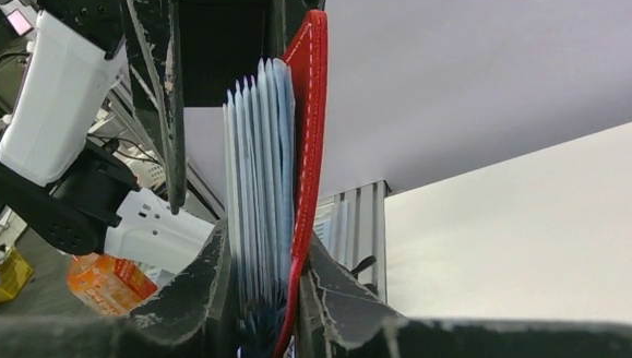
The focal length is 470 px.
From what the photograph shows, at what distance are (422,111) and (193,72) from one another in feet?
1.77

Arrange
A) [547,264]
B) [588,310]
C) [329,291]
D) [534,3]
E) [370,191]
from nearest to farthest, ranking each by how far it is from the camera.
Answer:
[329,291] → [588,310] → [547,264] → [534,3] → [370,191]

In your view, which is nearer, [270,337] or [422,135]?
[270,337]

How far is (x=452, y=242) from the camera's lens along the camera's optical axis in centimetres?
63.1

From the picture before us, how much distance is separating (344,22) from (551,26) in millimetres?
256

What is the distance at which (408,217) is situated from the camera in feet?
2.30

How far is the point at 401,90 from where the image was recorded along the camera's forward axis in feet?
2.26

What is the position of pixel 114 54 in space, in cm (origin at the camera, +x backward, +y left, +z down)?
(-32.3, 14.4, -8.9)

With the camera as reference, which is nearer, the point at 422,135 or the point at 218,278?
the point at 218,278

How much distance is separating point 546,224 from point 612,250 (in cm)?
7.6

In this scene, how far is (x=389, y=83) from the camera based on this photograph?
2.247ft

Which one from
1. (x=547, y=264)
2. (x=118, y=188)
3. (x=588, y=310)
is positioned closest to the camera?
(x=118, y=188)

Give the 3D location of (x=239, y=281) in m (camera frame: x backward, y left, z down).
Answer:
(-0.110, 0.018, 0.024)

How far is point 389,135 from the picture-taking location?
74.1cm

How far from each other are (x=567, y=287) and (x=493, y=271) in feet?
0.26

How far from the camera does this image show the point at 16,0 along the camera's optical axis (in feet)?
2.03

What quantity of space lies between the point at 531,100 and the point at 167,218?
0.51 meters

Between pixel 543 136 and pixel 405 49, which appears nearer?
pixel 405 49

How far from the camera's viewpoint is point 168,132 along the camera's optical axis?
17.4cm

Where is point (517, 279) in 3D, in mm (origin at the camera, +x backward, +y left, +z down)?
(-546, -223, 112)

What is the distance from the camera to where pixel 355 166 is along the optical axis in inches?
30.95

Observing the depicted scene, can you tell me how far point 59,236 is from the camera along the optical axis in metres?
0.43

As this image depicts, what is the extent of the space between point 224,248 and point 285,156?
0.03 m
